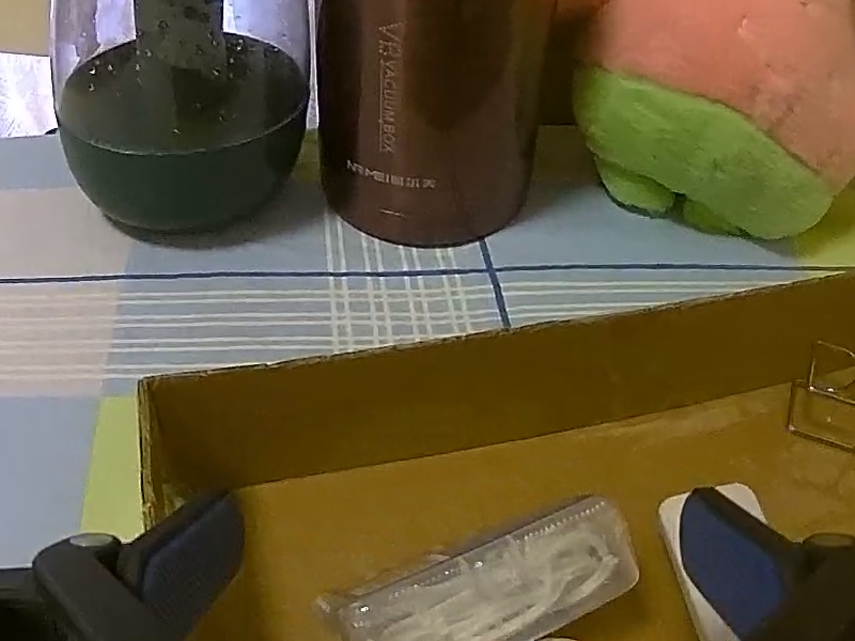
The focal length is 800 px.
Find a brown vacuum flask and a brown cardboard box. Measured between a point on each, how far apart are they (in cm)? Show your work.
Brown vacuum flask: pixel (438, 32), depth ≈ 31.6 cm
Brown cardboard box: pixel (377, 405), depth ≈ 26.1 cm
Gap across the image ≈ 14.6 cm
Depth gap = 31.6 - 26.1 = 5.5 cm
Distance = √(gap across the image² + depth gap²) = √(14.6² + 5.5²) = 15.6 cm
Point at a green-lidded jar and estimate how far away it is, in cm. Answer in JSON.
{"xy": [181, 52], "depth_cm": 31.3}
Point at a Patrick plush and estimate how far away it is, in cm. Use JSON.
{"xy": [754, 44], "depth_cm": 33.2}
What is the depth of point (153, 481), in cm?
20.1
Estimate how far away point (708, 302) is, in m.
0.278
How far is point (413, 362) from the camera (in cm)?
25.2
